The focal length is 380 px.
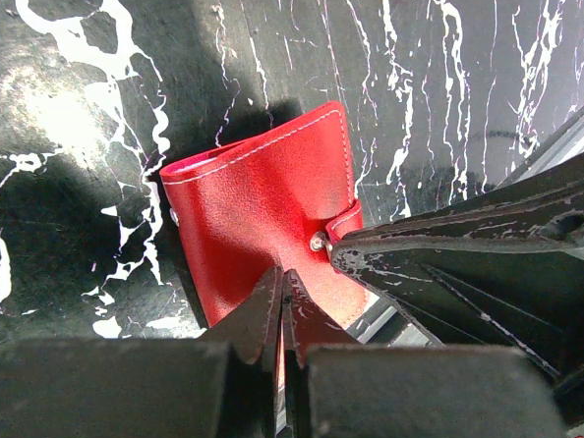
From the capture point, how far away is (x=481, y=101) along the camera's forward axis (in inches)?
10.00

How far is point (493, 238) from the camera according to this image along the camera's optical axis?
10.2 centimetres

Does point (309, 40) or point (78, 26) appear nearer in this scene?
point (78, 26)

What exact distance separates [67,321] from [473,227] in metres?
0.126

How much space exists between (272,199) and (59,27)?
3.13 inches

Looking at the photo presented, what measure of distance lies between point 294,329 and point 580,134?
46.3cm

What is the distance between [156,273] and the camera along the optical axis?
0.435ft

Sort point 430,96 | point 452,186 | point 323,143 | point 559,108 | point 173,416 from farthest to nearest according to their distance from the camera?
point 559,108
point 452,186
point 430,96
point 323,143
point 173,416

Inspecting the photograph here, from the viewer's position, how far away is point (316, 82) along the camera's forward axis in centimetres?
15.8

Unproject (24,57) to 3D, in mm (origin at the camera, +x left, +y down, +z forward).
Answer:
(67, -40, 94)

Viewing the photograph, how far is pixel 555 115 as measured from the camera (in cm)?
35.1

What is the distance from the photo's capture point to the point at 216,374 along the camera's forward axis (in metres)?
0.034

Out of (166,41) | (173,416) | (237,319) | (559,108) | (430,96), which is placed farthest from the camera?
(559,108)

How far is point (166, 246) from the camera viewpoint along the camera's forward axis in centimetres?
13.3

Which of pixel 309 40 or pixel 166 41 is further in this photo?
pixel 309 40

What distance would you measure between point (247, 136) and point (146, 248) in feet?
0.178

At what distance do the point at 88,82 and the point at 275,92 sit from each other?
6.6 cm

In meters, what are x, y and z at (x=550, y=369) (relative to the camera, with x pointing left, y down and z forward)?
(-0.072, 0.042, 0.106)

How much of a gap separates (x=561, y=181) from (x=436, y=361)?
96 mm

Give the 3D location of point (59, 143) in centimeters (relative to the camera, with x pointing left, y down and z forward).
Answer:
(6.4, -2.1, 10.4)

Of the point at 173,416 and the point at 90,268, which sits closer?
the point at 173,416

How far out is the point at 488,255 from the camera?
0.111m

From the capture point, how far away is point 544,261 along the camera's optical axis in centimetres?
10.2
